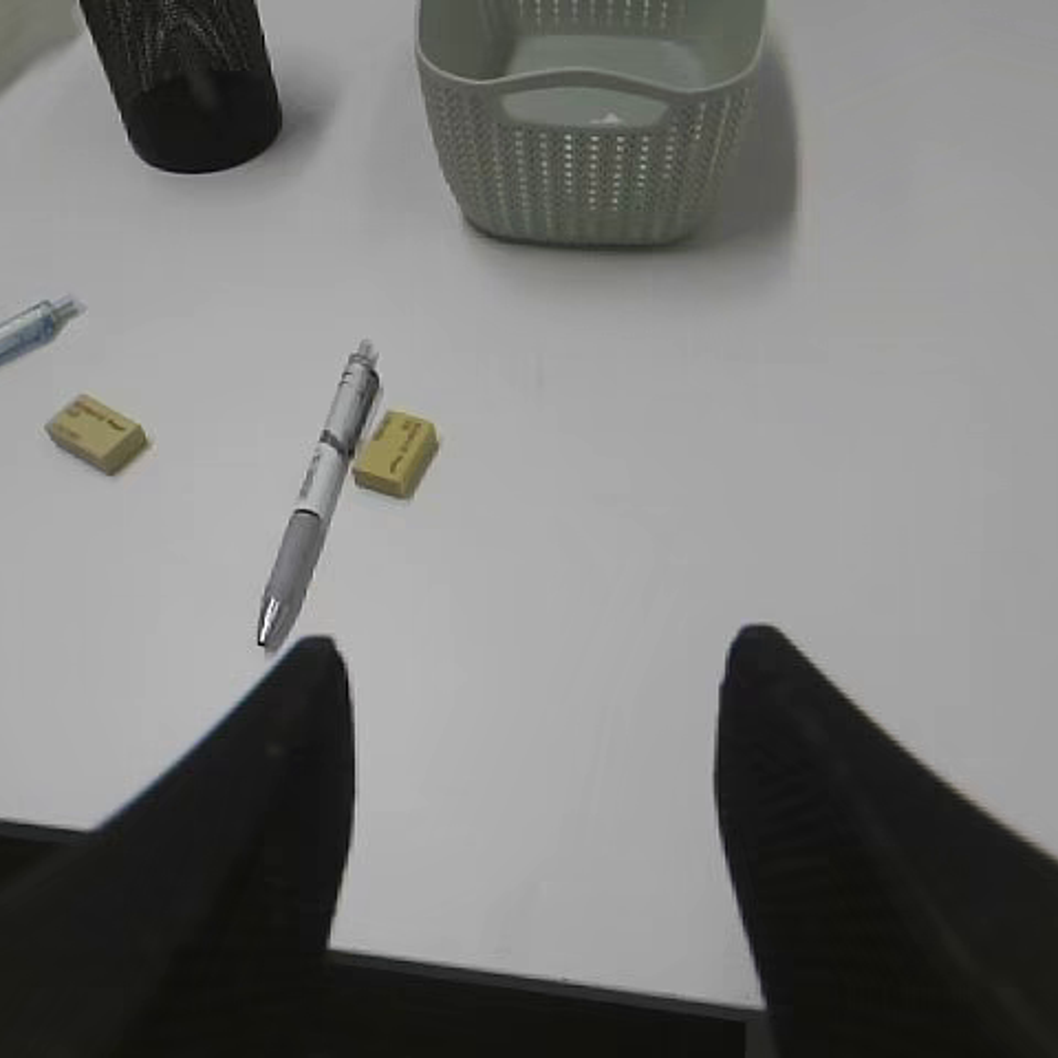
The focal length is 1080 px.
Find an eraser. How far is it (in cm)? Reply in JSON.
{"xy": [395, 452], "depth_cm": 41.1}
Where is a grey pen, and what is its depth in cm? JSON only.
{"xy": [322, 488], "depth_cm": 40.4}
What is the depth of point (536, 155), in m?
0.446
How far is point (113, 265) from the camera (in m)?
0.491
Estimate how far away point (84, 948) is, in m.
0.066
